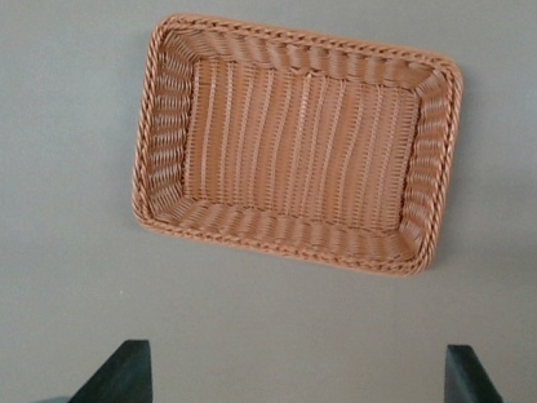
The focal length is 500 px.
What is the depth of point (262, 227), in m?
0.59
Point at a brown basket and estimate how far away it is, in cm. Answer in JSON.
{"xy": [291, 144], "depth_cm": 60.9}
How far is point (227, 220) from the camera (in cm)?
59.6
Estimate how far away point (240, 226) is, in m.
0.59
